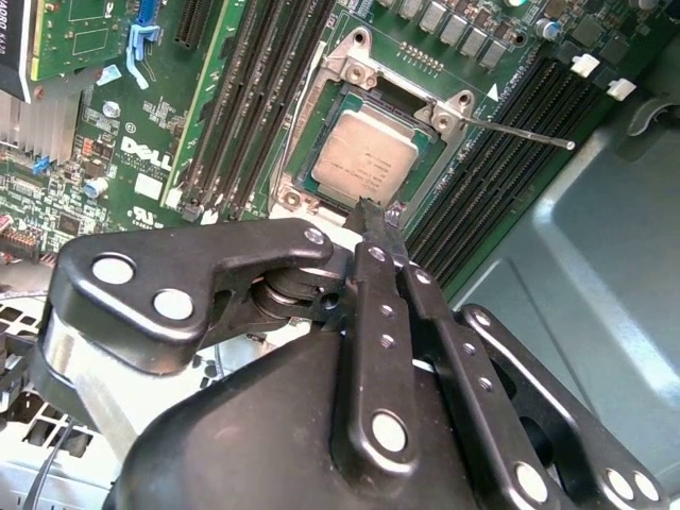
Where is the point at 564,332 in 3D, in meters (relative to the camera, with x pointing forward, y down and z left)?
(0.169, 0.032, -0.091)

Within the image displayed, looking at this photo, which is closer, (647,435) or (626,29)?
(647,435)

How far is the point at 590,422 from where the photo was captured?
0.308 feet

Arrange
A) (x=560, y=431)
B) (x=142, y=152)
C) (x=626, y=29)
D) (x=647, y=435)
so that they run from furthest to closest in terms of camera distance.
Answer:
(x=142, y=152), (x=626, y=29), (x=647, y=435), (x=560, y=431)

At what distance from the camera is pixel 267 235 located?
10.1 centimetres

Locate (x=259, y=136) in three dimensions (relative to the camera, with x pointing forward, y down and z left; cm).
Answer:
(20.5, -5.7, 3.8)

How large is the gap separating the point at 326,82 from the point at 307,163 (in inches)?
1.55

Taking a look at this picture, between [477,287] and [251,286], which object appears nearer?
[251,286]

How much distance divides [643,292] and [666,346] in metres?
0.023

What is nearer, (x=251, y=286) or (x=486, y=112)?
(x=251, y=286)

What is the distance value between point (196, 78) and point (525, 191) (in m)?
0.171

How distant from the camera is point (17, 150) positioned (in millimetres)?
214

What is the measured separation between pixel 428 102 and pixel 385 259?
10.5cm

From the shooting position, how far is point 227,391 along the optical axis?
0.205 feet

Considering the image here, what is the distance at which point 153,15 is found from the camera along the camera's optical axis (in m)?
0.176

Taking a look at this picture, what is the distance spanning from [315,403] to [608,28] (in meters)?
0.199

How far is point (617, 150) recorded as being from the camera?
0.188m

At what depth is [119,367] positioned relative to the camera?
6.6 centimetres

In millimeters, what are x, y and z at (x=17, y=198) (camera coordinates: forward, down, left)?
(229, -30, 177)

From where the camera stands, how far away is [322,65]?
0.606ft

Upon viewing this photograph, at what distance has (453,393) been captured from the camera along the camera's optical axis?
83 millimetres

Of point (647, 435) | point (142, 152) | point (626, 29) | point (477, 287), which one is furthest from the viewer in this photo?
point (477, 287)

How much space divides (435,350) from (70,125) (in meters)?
0.203
